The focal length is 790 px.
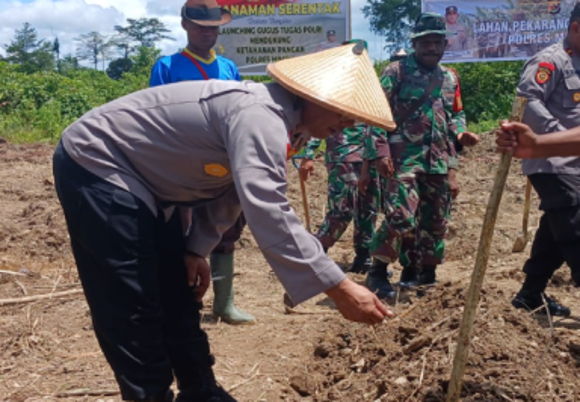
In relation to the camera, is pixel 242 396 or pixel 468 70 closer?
pixel 242 396

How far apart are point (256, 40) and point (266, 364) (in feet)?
30.5

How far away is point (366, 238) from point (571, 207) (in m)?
2.11

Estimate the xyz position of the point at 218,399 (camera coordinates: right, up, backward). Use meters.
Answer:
(-0.31, -0.87, -3.54)

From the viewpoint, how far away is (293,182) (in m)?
12.5

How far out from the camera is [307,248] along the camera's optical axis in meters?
2.47

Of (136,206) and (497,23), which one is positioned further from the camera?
(497,23)

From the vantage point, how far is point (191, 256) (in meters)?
3.21

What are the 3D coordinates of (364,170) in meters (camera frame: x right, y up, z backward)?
(0.56, 0.23, -5.94)

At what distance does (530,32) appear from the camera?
47.0 feet

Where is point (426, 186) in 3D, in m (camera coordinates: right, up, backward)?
(1.03, 0.11, -5.88)

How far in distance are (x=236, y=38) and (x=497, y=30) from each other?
4952 mm

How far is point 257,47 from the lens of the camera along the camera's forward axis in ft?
42.9

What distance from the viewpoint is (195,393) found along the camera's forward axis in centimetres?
351

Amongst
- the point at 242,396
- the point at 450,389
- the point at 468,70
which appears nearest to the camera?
the point at 450,389

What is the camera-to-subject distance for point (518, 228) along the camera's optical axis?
8781mm

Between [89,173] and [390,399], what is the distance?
1.53 meters

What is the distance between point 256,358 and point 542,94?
2.37 m

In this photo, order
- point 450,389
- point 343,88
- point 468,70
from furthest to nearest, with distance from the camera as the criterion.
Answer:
point 468,70 > point 450,389 > point 343,88

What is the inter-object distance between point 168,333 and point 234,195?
2.25 ft

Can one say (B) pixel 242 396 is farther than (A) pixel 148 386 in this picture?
Yes

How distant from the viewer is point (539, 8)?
14.1 m

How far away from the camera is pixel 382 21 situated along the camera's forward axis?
123ft
